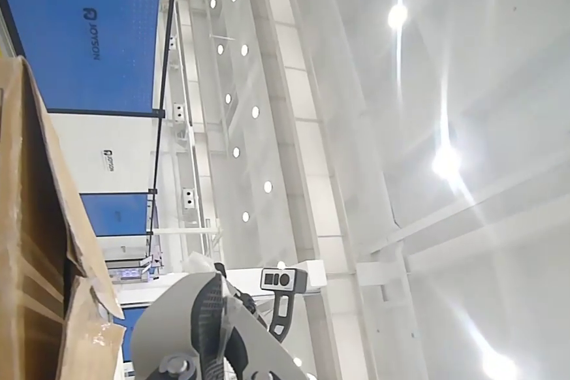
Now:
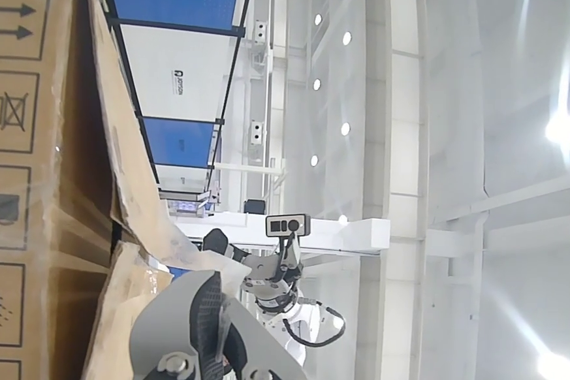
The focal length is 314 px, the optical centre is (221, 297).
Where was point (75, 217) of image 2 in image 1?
[34, 267]
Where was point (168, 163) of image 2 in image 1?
[107, 234]
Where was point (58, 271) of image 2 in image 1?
[24, 310]
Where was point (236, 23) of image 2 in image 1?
[155, 107]
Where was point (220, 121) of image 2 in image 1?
[153, 191]
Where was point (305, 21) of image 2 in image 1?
[217, 100]
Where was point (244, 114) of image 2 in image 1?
[175, 183]
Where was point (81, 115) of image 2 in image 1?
[34, 183]
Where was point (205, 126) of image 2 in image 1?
[139, 197]
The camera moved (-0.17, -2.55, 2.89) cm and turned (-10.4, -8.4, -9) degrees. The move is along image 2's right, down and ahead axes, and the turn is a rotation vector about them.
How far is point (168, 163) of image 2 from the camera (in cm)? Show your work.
Same point in image 1: (107, 234)
Lens distortion: small
Without the rotation = (107, 234) rotated by (10.4, 8.4, 9) degrees = (167, 162)
Disparity in x = 167 - 168 = -1 px, too small to triangulate
Depth by eye: about 519.2 cm
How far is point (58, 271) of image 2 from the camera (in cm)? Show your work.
Same point in image 1: (24, 310)
Lens distortion: small
Without the rotation = (24, 310) rotated by (10.4, 8.4, 9) degrees = (85, 228)
Disparity in y = 228 - 271 = -43 px
Pixels from centre = 228 - 297 = -69 px
Depth = (focal length * move down - pixels from centre * move ahead) / disparity = (314 * (-2.55) - (-69) * 2.89) / (-43) = (-800.7 - (-199.41)) / (-43) = -601.29 / (-43) = 14.0 cm
